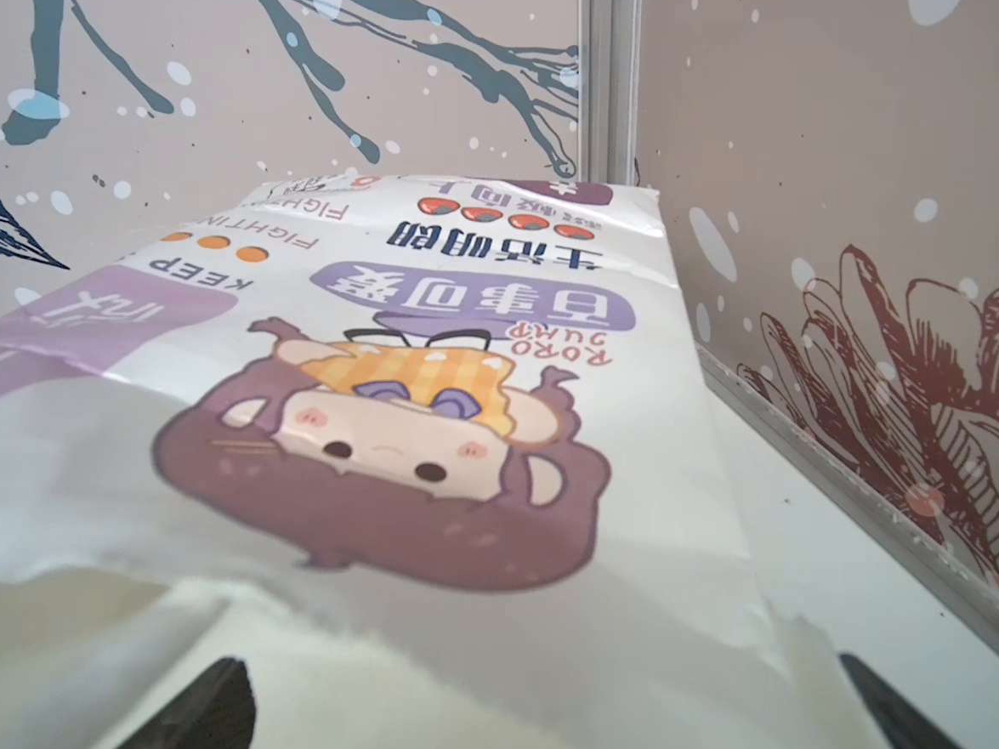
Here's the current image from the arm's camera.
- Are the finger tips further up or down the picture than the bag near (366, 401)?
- down
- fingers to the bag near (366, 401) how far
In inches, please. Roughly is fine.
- about 3 in
